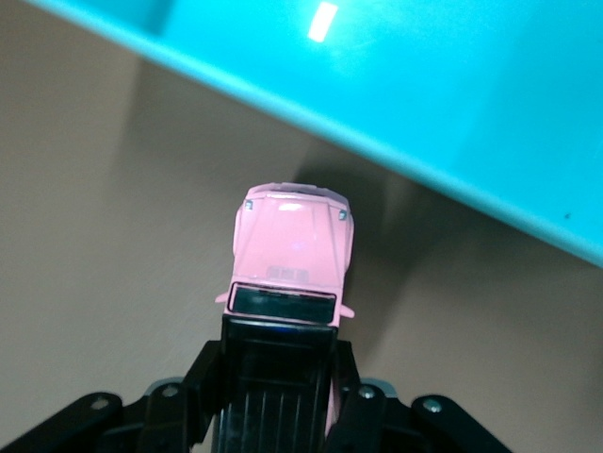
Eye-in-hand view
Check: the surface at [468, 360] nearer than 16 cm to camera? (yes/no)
No.
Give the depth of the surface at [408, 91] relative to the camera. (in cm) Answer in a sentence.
The surface at [408, 91] appears at a camera distance of 18.8 cm.
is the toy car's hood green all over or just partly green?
it's not green at all, the hood is pink.
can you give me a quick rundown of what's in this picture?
a small pink toy car with a black roof is between two black gripper fingers, seen from above. a shiny bright blue plastic surface fills the top right, and the background below it is a plain greyish surface with some soft shadows.
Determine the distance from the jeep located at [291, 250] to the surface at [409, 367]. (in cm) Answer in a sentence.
From the jeep located at [291, 250] to the surface at [409, 367] it is 11.2 cm.
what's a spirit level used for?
it's for checking whether a surface is perfectly horizontal or vertical.
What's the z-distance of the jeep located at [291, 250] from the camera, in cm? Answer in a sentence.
The jeep located at [291, 250] lies at roughly 14.8 cm from the camera.
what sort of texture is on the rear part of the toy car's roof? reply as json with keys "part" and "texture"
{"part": "rear part of the roof", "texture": "parallel raised ridges"}
